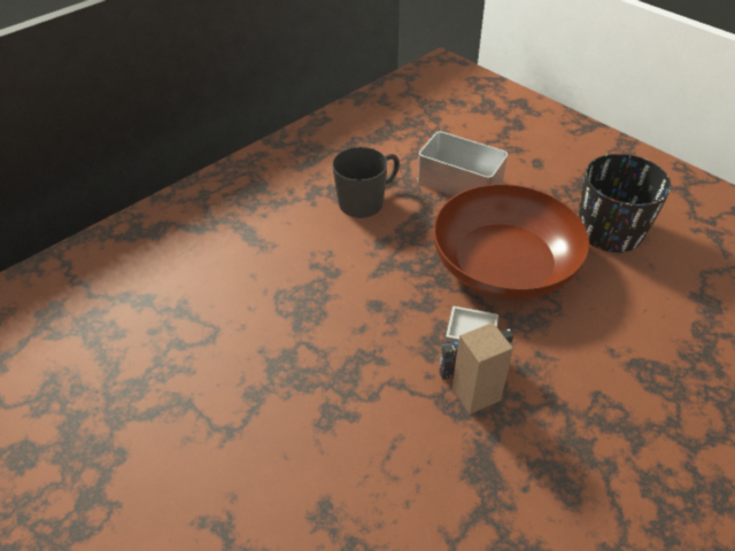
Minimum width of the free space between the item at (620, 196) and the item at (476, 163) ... 5.5 inches
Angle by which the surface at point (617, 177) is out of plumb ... 5°
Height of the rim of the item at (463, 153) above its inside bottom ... 2.4 inches
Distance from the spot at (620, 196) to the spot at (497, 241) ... 9.1 inches
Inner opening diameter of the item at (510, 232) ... 9.1 inches
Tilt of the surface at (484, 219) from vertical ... 59°
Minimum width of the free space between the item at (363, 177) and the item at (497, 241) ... 4.3 inches
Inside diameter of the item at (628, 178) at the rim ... 4.9 inches
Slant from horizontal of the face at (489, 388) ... 90°
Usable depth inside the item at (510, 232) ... 2.1 inches
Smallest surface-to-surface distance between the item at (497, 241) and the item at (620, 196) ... 0.7 inches
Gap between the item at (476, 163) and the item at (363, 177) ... 1.4 inches
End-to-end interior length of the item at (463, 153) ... 5.3 inches
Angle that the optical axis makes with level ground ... 47°
